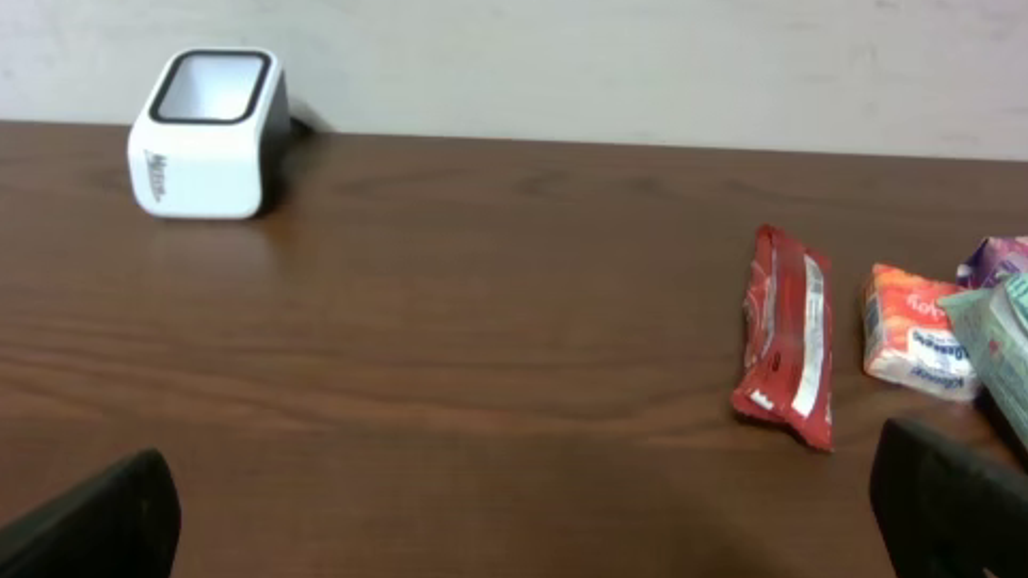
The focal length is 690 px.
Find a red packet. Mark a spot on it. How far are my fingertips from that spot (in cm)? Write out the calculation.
Where the fingertips would meet: at (504, 498), depth ≈ 9.5 cm
Red packet: at (779, 395), depth ≈ 32.0 cm
Forward = object depth - fingertip depth = 32.0 - 9.5 = 22.5 cm
Right of the fingertips ≈ 12.7 cm
Down from the fingertips ≈ 3.5 cm
Distance = √(forward² + right² + down²) = √(22.5² + 12.7² + 3.5²) = 26.1 cm
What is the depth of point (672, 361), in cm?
37.1
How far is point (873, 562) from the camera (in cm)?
27.2
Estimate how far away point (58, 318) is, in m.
0.384
